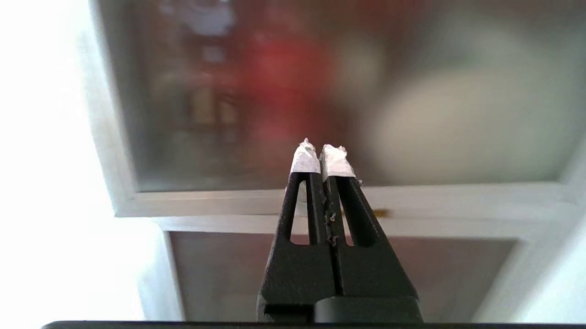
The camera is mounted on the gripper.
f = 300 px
Prompt: What's the range from the camera to point [389, 185]? Answer in inches. Just the number.
Response: 15.6

Prompt: What's the z-distance of point [214, 129] from the camera? Answer in inches. Just the number.
Response: 14.3

Prompt: Point [278, 32] is it farther from camera than point [176, 172]? (yes/no)
Response: No.

Prompt: Looking at this photo, what's the depth of point [147, 246]? Answer in inches. Just the number.
Response: 17.3

Prompt: Tell me the distance from the viewpoint to point [441, 140]. Answer in inches. Just the number.
Response: 14.3

Prompt: What depth would a depth sensor at the camera report for point [364, 120]? Answer in inches. Just the number.
Response: 14.0

